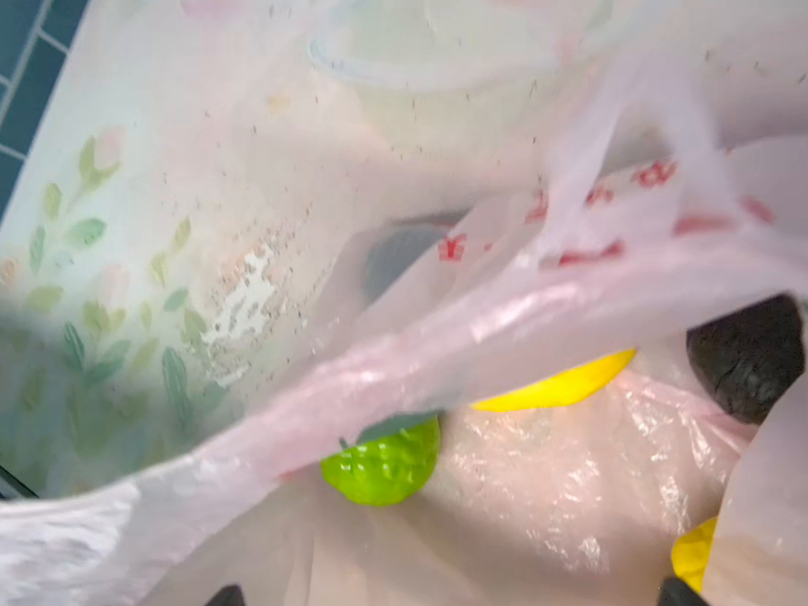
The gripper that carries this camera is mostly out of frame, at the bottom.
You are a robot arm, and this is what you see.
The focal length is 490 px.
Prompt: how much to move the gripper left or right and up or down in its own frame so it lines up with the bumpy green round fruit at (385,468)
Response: left: 0.032 metres, down: 0.111 metres

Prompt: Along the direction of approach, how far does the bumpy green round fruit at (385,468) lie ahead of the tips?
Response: about 0.156 metres

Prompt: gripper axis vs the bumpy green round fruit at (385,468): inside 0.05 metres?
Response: no

